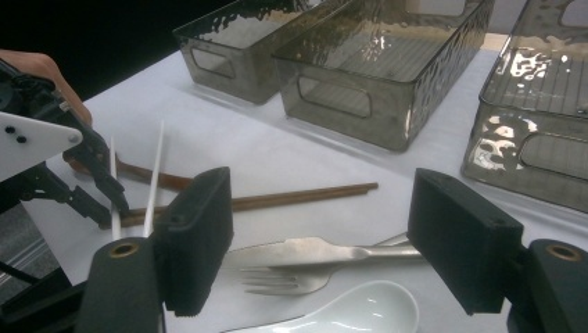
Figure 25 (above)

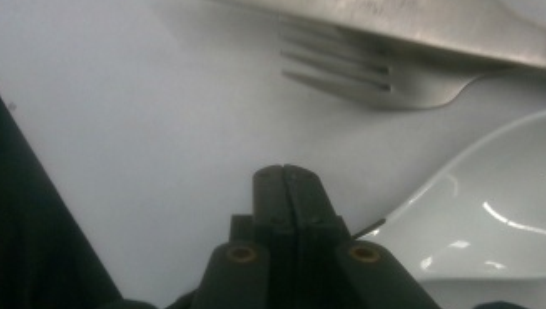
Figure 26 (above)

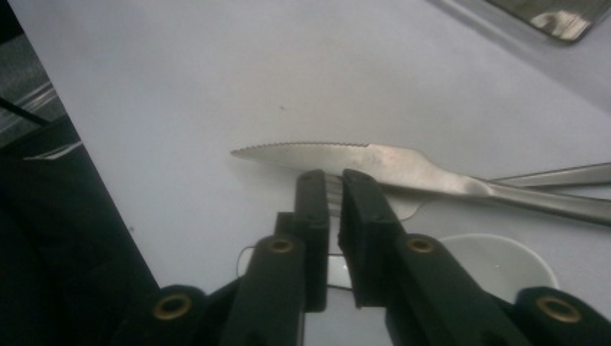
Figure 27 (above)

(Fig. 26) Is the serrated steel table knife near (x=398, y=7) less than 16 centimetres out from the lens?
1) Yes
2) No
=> 1
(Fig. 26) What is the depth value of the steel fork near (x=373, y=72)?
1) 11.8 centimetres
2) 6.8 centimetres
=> 1
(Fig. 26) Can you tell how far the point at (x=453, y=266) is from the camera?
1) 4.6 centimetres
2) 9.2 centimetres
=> 2
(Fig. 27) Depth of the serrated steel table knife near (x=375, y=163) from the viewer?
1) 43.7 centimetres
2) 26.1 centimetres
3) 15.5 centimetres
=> 3
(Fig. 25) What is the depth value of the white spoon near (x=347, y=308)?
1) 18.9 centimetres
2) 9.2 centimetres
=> 1
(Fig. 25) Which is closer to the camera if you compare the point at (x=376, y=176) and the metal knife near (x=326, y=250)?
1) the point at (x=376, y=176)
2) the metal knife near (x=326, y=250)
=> 2
